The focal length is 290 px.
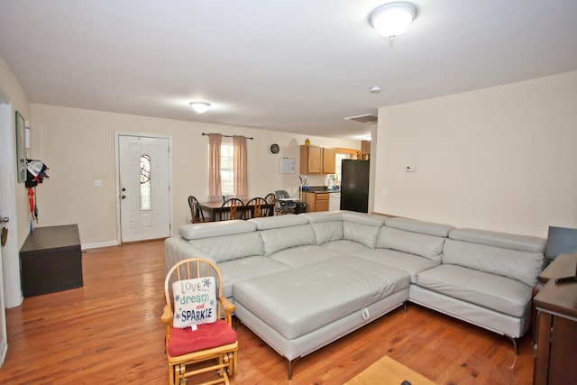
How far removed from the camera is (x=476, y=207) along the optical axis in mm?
3426

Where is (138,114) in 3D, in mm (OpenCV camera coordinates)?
(-2740, -1415, 5266)

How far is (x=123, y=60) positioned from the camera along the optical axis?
2602mm

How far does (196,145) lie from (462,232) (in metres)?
4.99

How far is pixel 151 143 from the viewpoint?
18.1ft

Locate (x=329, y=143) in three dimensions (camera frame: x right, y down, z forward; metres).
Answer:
(1.19, -1.42, 8.40)

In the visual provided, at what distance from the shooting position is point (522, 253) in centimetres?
269

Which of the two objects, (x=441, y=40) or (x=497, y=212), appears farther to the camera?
(x=497, y=212)

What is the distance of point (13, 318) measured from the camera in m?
2.71

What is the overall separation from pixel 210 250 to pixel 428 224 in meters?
2.51

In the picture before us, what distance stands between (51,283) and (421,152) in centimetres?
483

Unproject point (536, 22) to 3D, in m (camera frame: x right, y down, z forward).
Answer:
(1.58, -1.08, 1.84)

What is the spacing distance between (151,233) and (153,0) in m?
4.87

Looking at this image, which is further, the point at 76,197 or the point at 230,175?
the point at 230,175

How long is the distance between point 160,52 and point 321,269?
7.85ft

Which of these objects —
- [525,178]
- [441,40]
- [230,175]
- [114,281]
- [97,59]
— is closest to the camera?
[441,40]

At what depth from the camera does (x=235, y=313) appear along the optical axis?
8.28ft

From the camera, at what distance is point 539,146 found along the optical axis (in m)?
2.94

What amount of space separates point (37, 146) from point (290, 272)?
15.0ft

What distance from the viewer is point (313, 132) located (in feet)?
23.7

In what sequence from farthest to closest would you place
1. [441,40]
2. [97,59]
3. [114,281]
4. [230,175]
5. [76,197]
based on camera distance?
[230,175] > [76,197] > [114,281] > [97,59] > [441,40]

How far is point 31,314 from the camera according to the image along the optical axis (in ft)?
9.19

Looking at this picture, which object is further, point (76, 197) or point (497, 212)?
point (76, 197)
